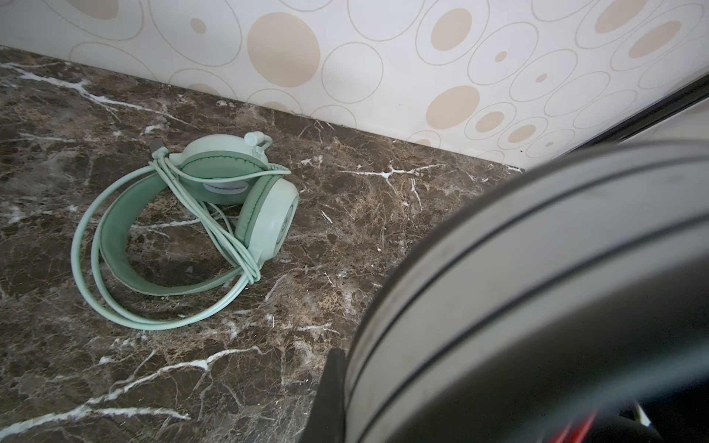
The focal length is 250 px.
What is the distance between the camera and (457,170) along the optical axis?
0.597m

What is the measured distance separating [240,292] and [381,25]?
1.291ft

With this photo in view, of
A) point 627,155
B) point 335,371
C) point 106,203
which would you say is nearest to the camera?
point 627,155

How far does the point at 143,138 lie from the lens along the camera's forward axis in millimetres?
337

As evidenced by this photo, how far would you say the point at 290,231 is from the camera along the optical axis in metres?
0.374

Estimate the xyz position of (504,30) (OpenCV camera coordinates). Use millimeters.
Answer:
(232, -270, 374)

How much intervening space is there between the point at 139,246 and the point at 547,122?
78.7 centimetres

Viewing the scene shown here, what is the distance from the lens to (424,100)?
478mm

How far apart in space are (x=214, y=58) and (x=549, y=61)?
0.547 m

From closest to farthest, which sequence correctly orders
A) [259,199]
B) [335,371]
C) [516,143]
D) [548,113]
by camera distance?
[335,371] → [259,199] → [548,113] → [516,143]

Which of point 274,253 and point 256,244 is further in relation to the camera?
point 274,253

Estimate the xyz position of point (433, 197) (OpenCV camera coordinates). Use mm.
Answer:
(176, -47, 529)

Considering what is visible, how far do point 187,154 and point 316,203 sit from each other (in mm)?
188

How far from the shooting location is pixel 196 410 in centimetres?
26.3

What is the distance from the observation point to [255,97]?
1.393ft

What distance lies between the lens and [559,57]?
0.423 meters

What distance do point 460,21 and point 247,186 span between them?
1.208 ft

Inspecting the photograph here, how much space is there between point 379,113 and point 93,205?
442 millimetres

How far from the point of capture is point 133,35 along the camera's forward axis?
0.325 meters

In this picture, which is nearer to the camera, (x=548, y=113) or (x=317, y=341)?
(x=317, y=341)

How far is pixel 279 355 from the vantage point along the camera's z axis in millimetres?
311

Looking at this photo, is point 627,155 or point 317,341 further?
point 317,341

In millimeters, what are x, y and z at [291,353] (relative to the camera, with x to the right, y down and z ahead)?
(-77, 158, 317)
